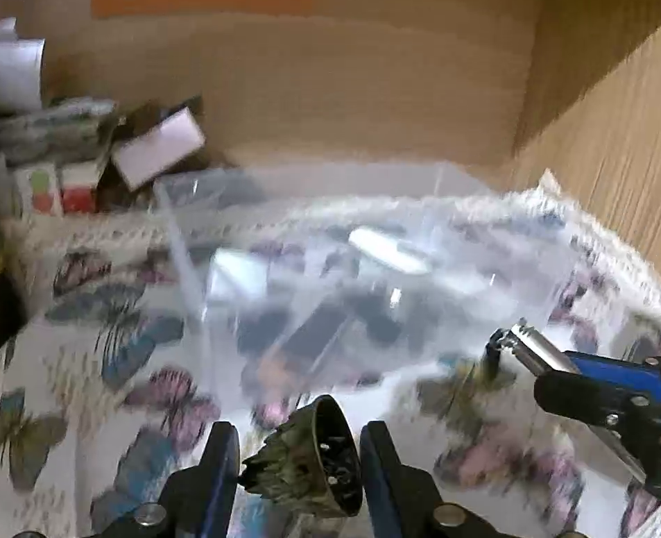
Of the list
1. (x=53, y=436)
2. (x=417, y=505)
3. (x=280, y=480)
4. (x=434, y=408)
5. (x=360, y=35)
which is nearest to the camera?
(x=417, y=505)

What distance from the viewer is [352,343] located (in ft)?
0.722

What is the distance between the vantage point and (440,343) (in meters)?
0.252

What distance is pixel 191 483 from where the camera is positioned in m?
0.082

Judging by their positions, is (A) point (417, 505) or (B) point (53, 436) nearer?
(A) point (417, 505)

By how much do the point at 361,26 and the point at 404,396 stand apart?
36.4cm

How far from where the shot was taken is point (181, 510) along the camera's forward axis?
2.86 inches

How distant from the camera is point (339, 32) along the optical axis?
0.389m

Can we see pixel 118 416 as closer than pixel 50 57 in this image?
Yes

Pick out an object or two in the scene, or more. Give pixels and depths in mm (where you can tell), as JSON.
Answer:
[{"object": "butterfly cloth", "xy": [80, 379], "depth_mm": 206}, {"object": "small bronze ornament", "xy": [319, 469]}]

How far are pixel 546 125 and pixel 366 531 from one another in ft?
1.734

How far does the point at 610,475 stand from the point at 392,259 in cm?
23.3

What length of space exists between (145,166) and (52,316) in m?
0.141

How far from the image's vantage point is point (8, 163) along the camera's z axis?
22.5 centimetres

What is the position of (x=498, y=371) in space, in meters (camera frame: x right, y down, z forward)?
(0.111, 0.064, 0.259)

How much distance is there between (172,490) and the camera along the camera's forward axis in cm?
7.9

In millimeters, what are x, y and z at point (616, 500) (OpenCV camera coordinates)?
(165, 120, 171)

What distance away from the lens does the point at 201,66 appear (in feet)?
1.176
